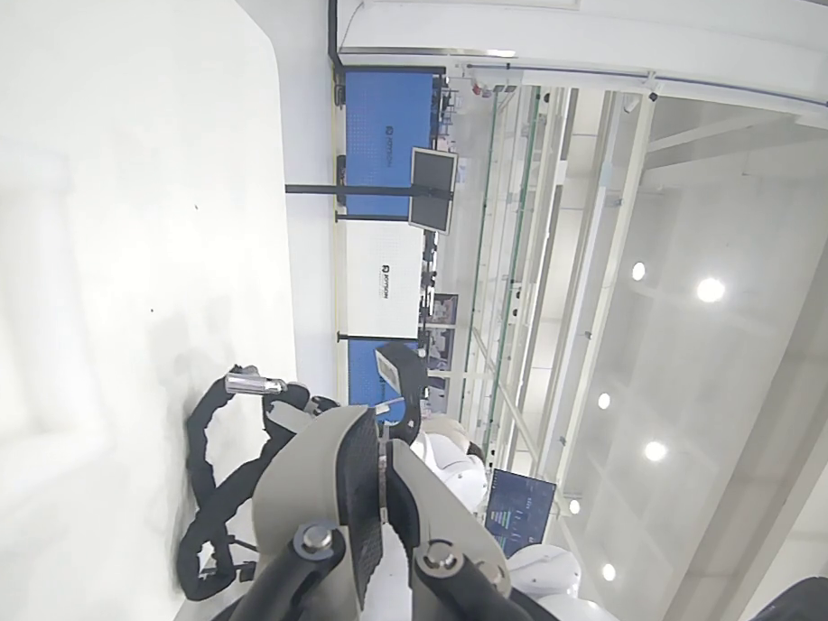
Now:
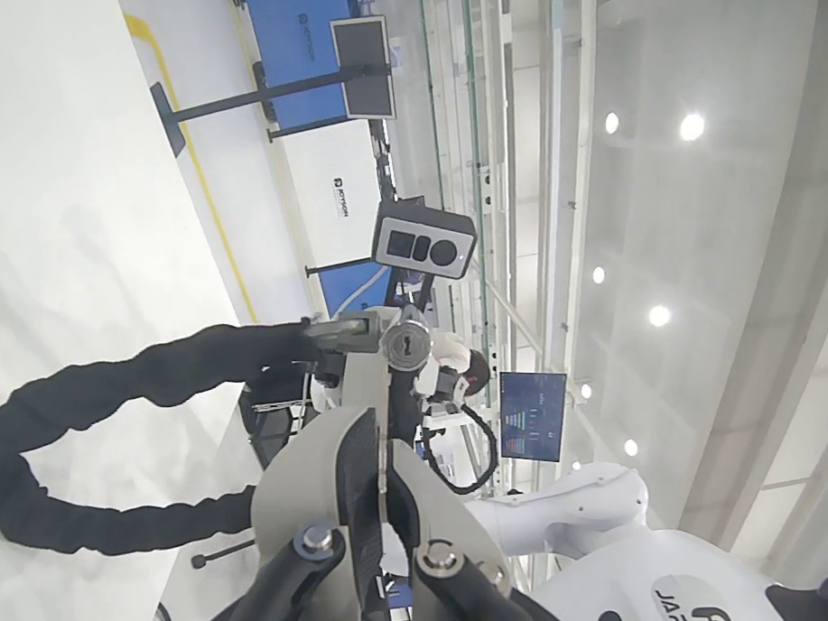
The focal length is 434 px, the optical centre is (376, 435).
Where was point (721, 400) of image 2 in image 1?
[700, 541]
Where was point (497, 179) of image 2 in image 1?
[527, 296]
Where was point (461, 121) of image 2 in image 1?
[506, 241]
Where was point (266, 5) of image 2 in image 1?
[361, 111]
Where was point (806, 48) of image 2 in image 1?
[821, 243]
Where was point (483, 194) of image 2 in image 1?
[511, 306]
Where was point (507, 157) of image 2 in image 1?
[539, 280]
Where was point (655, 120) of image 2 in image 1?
[677, 277]
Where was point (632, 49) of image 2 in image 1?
[666, 214]
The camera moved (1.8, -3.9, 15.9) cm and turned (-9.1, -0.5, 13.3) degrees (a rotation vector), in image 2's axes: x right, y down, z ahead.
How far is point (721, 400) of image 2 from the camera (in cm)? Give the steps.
In image 1: (700, 541)
Lens distortion: too large to triangulate
Estimated depth: about 358.7 cm
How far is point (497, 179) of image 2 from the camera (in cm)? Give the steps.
In image 1: (527, 296)
Lens distortion: small
Without the rotation = (527, 296) rotated by (9.1, 0.5, -13.3) degrees = (495, 180)
Parallax in x = 495 - 497 = -2 px, too small to triangulate
Estimated depth: about 457.3 cm
